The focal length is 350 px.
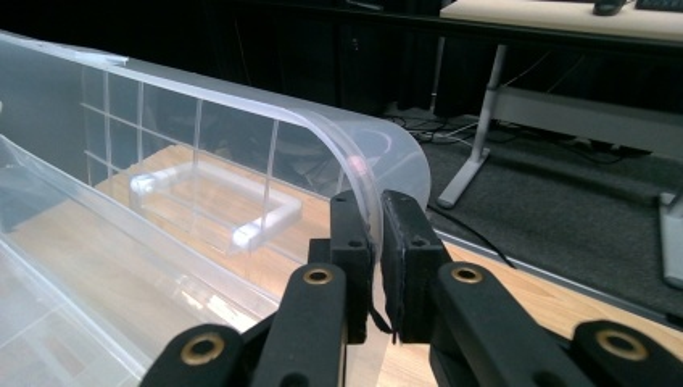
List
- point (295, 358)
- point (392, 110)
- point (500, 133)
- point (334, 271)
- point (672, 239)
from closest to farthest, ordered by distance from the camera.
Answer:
point (295, 358) < point (334, 271) < point (672, 239) < point (500, 133) < point (392, 110)

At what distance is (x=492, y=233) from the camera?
133.8 centimetres

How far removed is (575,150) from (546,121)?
46.0cm

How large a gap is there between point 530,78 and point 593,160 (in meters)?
0.519

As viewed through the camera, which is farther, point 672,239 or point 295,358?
point 672,239

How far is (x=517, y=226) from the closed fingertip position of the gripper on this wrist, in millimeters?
1424

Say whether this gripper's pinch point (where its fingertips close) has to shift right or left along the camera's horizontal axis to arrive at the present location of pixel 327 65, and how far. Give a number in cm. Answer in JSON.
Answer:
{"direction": "left", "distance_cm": 6.4}

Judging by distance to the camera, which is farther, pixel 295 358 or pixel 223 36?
pixel 223 36

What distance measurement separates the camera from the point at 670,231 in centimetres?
126.3

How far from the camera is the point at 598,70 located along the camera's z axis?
144.4 centimetres

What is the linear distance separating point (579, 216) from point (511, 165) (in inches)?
15.25

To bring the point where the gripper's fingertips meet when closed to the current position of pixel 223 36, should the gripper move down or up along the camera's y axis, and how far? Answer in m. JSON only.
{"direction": "up", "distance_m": 0.603}

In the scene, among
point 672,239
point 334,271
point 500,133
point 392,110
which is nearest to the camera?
point 334,271

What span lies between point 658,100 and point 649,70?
0.134m

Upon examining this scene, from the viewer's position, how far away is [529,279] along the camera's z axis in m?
0.388

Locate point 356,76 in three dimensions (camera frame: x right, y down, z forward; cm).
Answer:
(7.5, -54.7, 164.1)

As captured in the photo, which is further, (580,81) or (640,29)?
(580,81)

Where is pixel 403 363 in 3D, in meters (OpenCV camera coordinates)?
(0.057, 0.155, 0.319)

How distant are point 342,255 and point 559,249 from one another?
1.443 m

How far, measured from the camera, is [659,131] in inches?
49.72

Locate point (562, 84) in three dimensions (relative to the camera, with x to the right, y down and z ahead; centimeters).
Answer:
(97.9, -47.9, 153.2)

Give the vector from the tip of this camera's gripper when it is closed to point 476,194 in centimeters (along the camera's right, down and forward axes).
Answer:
(57.7, -0.2, 140.6)

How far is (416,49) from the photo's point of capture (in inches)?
75.44

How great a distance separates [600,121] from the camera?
4.404ft

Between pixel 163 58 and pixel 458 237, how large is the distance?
4.130 feet

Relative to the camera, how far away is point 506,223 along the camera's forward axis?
4.512 feet

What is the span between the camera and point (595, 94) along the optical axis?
149.3cm
